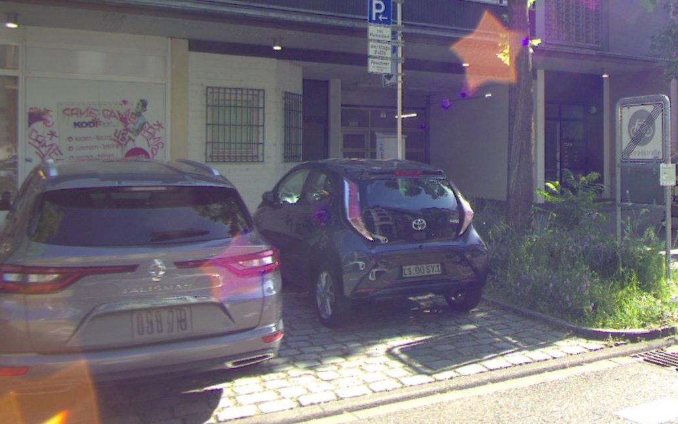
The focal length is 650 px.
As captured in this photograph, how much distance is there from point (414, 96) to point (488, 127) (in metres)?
3.59

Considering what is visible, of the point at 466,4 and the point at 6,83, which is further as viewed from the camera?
the point at 466,4

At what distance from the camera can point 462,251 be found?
6.06 metres

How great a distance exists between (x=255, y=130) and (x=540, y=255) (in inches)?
313

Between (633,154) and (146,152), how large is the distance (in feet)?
30.0

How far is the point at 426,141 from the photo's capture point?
2157 centimetres

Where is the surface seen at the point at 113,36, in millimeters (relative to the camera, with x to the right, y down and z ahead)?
(-4207, -3157, 12363)

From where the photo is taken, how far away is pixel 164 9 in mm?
10688

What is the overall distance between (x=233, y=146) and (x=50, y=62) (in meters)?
3.65

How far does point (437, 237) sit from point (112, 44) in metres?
8.78

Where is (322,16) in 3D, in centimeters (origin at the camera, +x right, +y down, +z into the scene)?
(-36, -411, 1407)

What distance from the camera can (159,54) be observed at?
12765mm

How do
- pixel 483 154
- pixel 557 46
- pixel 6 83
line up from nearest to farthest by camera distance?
pixel 6 83, pixel 557 46, pixel 483 154

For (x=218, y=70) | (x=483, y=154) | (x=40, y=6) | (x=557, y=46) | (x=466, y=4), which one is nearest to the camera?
(x=40, y=6)

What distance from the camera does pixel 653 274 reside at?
6.80 m

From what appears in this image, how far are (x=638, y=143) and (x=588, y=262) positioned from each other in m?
1.42

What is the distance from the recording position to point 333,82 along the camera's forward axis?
56.2ft

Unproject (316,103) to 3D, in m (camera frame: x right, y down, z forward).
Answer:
(-0.58, -2.77, 17.22)

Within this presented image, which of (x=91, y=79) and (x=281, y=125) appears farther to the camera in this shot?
(x=281, y=125)

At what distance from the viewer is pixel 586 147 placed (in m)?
18.2

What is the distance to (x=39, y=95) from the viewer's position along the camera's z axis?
39.3ft

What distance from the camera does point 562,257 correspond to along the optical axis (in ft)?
22.7
